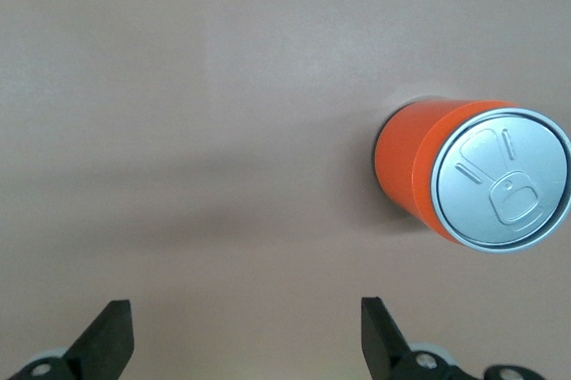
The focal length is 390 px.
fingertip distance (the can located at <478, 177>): 14.0 inches.
